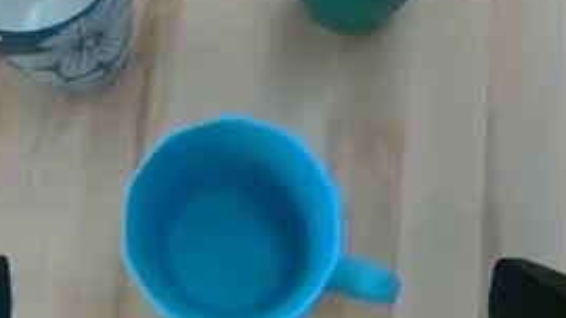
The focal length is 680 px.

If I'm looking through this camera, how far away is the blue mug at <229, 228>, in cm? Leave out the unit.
35.6
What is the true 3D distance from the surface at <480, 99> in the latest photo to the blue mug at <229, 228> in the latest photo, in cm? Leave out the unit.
15.8
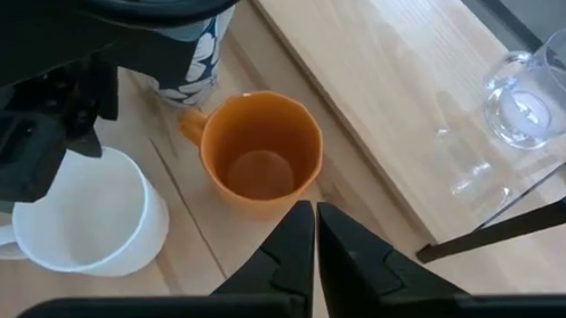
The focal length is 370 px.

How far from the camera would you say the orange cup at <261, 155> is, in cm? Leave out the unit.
35.8
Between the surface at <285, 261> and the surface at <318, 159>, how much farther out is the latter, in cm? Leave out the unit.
19.4
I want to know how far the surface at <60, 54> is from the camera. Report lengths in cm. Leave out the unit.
10.4
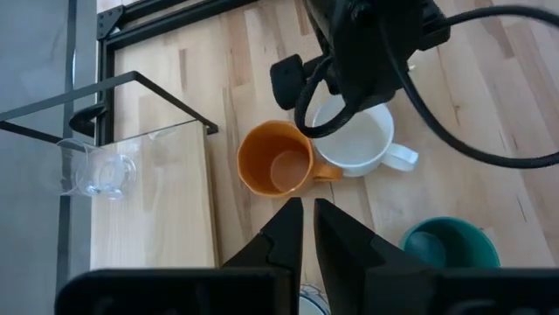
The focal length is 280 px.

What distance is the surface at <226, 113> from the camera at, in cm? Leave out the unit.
45.3
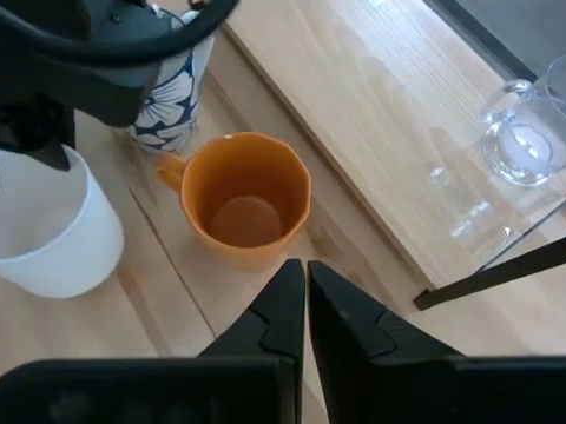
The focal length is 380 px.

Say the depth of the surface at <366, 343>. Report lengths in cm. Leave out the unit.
6.4
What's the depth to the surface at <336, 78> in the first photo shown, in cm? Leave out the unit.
38.8
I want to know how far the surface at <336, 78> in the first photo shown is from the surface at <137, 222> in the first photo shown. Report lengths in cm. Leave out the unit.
15.9
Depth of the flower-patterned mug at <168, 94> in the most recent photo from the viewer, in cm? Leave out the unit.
28.2
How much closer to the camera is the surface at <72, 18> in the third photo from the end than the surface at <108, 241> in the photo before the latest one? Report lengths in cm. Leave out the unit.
30.6
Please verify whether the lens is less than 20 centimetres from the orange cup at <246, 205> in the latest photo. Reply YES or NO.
NO.
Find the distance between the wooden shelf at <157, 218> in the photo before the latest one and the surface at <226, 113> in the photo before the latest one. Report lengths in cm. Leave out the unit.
18.7
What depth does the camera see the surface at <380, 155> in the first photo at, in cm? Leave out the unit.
38.0
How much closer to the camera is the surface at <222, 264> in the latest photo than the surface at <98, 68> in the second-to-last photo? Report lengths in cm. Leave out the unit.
19.3
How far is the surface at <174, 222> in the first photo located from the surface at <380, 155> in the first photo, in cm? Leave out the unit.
11.8
